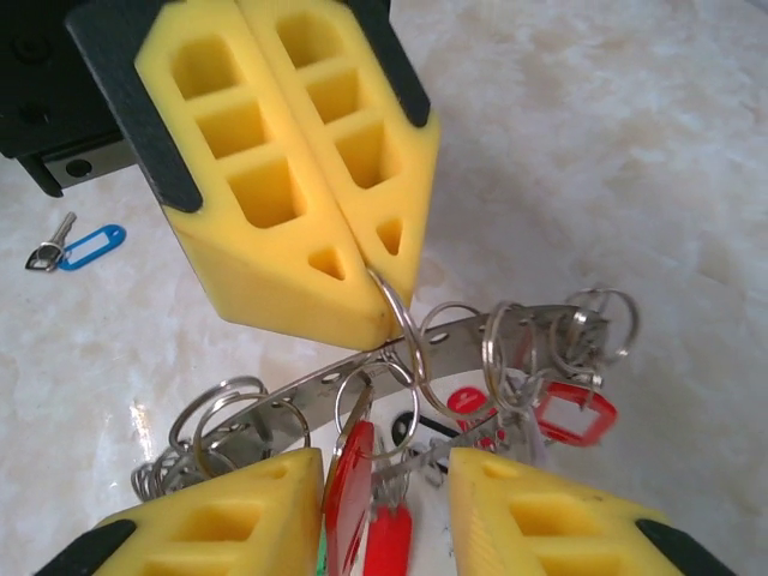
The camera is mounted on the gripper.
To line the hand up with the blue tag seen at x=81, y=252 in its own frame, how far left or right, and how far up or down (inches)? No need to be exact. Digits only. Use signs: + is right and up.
-8, -2
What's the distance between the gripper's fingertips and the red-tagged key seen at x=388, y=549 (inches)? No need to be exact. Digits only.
6
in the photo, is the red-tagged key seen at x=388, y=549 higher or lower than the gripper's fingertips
lower
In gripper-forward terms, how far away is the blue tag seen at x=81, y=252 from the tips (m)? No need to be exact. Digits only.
0.24
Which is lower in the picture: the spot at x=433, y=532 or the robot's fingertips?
the spot at x=433, y=532
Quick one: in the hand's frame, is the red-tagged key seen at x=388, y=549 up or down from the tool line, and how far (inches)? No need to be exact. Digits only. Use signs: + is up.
-5
